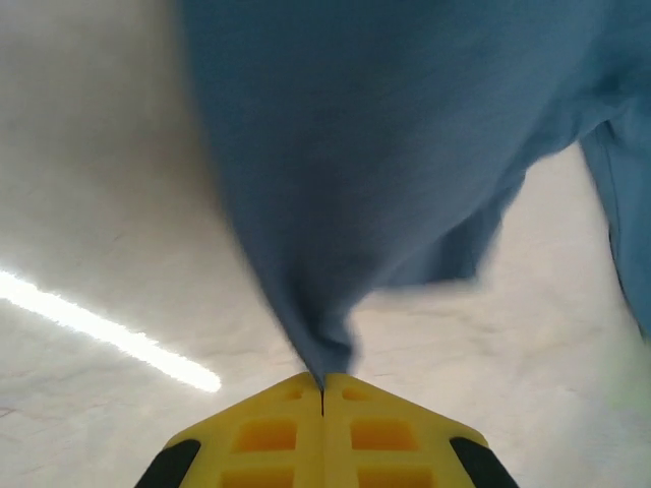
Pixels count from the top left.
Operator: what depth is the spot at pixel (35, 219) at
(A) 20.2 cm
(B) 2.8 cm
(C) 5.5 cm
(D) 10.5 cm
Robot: (D) 10.5 cm
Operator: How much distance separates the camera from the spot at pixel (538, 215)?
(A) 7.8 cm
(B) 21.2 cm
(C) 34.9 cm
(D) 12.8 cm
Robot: (B) 21.2 cm
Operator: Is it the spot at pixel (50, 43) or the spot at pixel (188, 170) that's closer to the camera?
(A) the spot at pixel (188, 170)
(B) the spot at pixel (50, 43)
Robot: (B) the spot at pixel (50, 43)
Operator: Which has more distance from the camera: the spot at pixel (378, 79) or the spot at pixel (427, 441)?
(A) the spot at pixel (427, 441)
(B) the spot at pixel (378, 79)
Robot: (B) the spot at pixel (378, 79)
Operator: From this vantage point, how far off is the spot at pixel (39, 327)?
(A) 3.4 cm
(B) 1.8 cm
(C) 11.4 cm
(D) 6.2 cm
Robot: (C) 11.4 cm
